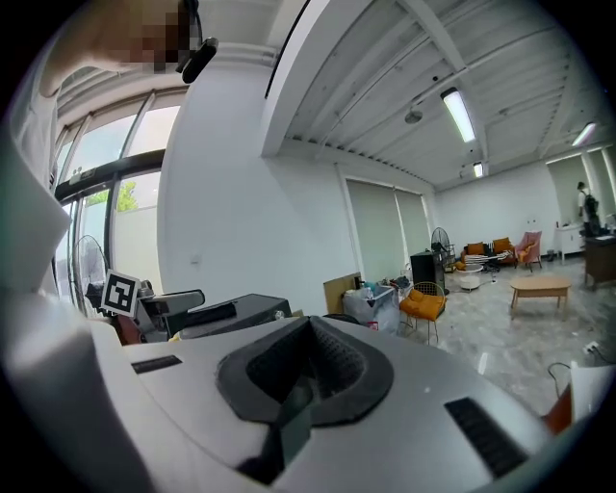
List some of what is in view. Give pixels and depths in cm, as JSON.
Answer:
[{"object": "machine", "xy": [230, 314], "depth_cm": 68.2}]

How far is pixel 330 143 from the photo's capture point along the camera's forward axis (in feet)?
6.448

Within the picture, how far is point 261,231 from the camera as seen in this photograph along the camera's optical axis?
60.17 inches

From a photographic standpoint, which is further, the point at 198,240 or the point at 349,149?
the point at 349,149

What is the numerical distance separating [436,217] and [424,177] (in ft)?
5.355

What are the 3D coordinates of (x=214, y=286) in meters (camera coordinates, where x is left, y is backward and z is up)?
(0.958, -1.249, -0.415)

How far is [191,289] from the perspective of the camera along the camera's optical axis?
1143mm

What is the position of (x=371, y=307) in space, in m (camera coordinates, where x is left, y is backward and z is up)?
(-0.617, -1.375, -0.655)

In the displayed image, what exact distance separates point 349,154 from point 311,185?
102.9 centimetres

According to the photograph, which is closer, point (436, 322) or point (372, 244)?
point (436, 322)

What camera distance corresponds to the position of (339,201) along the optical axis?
2.078 metres

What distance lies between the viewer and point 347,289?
1906 mm

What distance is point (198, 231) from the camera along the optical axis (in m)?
1.243

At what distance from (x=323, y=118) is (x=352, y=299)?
224.3 cm

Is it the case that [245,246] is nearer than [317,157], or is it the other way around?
[245,246]

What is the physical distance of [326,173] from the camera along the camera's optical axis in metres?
2.048

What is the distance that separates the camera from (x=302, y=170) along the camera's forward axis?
1.863 meters

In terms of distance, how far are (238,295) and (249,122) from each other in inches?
87.90
